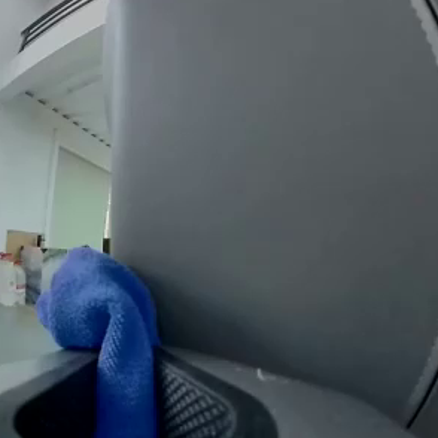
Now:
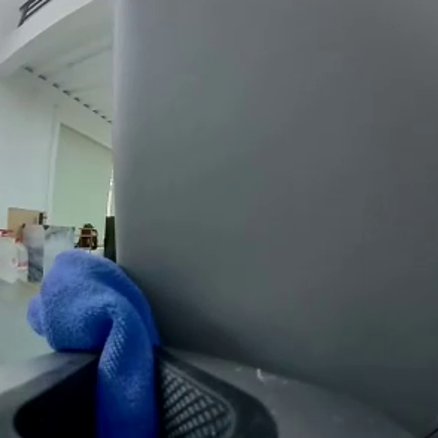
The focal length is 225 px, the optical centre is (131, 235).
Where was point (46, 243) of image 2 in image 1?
[44, 266]
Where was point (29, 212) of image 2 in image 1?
[27, 234]
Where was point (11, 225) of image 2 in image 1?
[9, 248]
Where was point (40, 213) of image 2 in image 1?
[39, 236]
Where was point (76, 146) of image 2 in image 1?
[75, 169]
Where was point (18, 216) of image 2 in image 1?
[17, 239]
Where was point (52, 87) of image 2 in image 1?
[52, 111]
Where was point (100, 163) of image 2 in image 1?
[98, 186]
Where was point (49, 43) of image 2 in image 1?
[50, 71]
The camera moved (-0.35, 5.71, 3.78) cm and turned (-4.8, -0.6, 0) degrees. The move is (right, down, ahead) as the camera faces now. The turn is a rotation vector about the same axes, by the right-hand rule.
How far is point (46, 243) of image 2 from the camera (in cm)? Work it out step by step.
Match in image 1: (44, 266)
Lens distortion: small
With the camera's turn undone = (44, 266) rotated by (4.8, 0.6, 0) degrees = (47, 247)
Disparity in y = 247 − 243 = 4 px, too small to triangulate
Estimated depth ≈ 266.1 cm
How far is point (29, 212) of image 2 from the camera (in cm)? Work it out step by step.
Match in image 1: (27, 234)
Lens distortion: too large to triangulate
Estimated depth ≈ 297.9 cm
